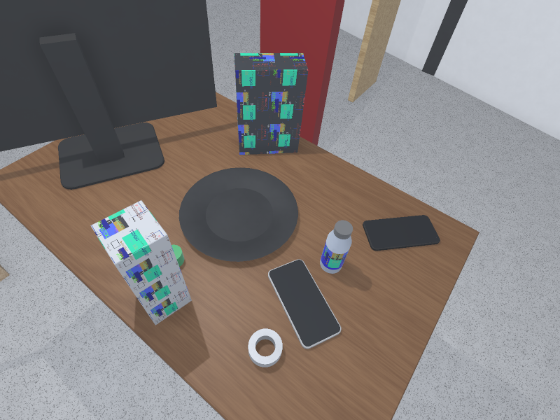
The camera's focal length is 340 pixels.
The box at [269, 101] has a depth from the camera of 28 inches.
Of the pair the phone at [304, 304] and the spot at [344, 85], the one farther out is the spot at [344, 85].
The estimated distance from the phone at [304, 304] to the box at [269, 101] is 16 inches.
